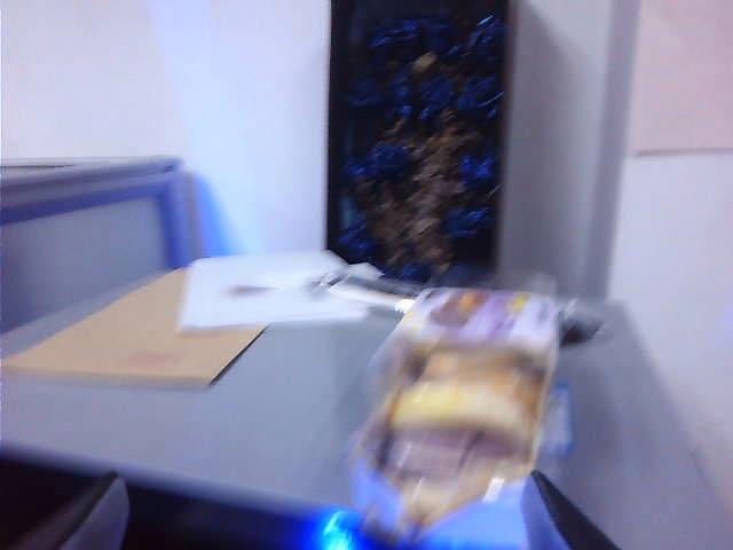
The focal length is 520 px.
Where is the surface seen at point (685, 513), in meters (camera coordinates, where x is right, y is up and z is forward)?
(0.119, -0.092, 0.199)

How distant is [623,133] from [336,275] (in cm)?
31.5

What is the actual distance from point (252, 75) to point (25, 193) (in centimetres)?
35.7

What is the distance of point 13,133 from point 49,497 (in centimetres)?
90.6

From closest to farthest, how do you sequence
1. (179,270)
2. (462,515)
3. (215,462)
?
(462,515), (215,462), (179,270)

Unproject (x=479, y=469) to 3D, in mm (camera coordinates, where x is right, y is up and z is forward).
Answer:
(36, -65, 175)

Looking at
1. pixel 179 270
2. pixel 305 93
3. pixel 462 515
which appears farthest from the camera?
pixel 305 93

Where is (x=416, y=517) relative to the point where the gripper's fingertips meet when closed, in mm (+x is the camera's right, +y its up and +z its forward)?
(24, -47, 84)

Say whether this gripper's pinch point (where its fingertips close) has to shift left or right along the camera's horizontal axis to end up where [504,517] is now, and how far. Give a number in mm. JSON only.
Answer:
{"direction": "right", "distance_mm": 51}

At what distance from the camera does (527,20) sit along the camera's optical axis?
26.05 inches

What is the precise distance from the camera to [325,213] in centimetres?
65.1

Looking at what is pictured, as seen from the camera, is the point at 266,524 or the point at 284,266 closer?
the point at 266,524

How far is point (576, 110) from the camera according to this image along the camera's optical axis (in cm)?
67.3

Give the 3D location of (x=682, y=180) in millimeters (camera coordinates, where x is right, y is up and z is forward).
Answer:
(292, 88, 494)

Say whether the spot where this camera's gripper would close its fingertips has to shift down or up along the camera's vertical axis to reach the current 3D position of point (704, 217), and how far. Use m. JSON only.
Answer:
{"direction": "up", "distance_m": 0.090}

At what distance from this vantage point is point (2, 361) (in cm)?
33.1

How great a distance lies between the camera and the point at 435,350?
214 mm

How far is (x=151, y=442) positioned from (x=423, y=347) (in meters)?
0.14

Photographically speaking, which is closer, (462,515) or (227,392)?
(462,515)

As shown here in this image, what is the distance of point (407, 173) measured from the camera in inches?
25.47

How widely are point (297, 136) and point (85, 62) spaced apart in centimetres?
38.5

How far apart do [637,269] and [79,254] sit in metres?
0.64

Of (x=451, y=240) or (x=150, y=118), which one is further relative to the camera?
(x=150, y=118)

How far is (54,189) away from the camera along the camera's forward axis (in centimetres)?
59.6

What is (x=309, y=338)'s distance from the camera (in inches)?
14.22

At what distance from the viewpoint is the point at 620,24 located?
22.43 inches

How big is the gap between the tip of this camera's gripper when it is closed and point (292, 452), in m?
0.16
